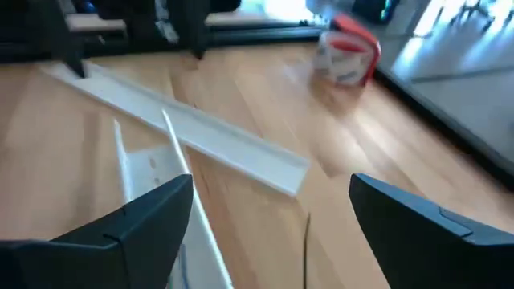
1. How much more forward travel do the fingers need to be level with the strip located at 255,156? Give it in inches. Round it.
7 in
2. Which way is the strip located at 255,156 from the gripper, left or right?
left
